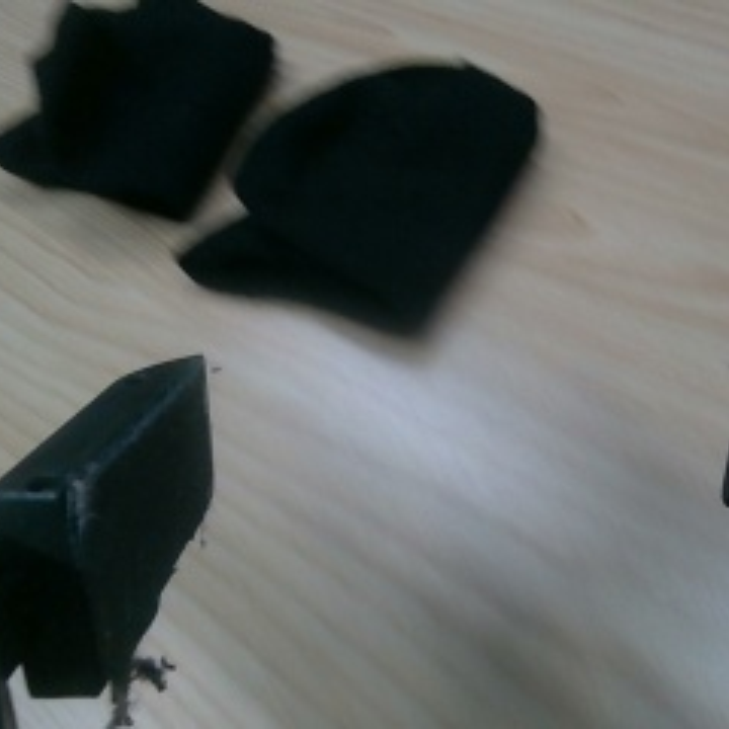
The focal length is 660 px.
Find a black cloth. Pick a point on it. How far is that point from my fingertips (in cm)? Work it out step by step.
Where the fingertips would meet: pixel (455, 402), depth ~ 11.2 cm
Black cloth: pixel (150, 71), depth ~ 21.8 cm
Forward = object depth - fingertip depth = 21.8 - 11.2 = 10.6 cm
Right of the fingertips ~ -9.3 cm
Down from the fingertips ~ -10.4 cm
Total distance = sqrt(forward**2 + right**2 + down**2) = sqrt(10.6**2 + (-9.3)**2 + (-10.4)**2) = 17.5 cm
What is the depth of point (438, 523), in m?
0.153
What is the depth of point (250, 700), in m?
0.135
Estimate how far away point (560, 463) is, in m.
0.159
